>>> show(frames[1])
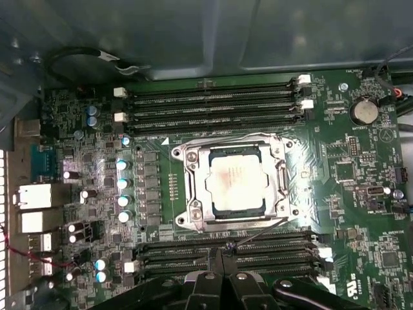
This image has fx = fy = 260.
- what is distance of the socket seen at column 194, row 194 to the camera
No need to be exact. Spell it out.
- Twenty-one centimetres.
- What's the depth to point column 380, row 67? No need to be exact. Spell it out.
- Twenty-one centimetres.
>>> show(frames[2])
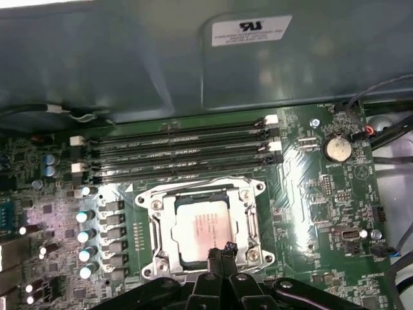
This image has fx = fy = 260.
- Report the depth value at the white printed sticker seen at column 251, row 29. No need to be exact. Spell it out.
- Ten centimetres.
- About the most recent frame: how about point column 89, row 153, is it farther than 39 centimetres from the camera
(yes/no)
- No.
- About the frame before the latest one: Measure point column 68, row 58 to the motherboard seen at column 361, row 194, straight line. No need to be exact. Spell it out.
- Twenty-five centimetres.
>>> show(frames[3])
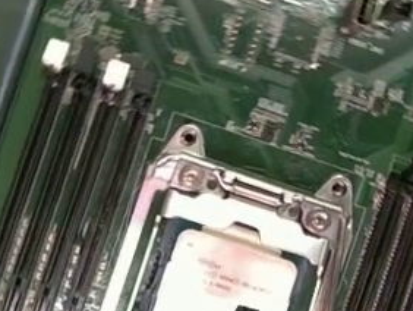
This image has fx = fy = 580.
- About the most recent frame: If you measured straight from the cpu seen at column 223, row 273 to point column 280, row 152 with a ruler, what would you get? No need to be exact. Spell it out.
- Five centimetres.
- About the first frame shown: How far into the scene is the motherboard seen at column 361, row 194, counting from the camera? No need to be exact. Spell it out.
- Twenty-one centimetres.
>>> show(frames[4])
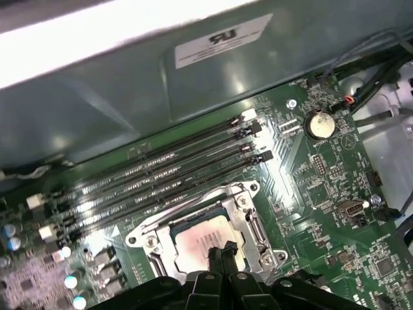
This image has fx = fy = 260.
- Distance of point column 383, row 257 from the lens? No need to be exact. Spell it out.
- Twenty centimetres.
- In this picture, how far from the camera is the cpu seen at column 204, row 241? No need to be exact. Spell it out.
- Eighteen centimetres.
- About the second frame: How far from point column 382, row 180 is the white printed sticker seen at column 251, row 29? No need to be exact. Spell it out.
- Twenty centimetres.
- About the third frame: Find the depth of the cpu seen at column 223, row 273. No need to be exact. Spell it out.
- Twenty centimetres.
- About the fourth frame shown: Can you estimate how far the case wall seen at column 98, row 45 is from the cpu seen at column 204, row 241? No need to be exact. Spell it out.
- Fifteen centimetres.
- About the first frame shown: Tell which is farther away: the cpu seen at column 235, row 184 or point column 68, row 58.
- The cpu seen at column 235, row 184.
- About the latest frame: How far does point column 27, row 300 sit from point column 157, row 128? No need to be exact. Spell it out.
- Fifteen centimetres.
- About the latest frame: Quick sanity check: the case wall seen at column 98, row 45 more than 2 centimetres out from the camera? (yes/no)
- Yes.
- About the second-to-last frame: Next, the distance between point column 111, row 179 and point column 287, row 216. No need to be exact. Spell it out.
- Six centimetres.
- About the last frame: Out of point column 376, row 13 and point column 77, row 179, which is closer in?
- Point column 376, row 13.
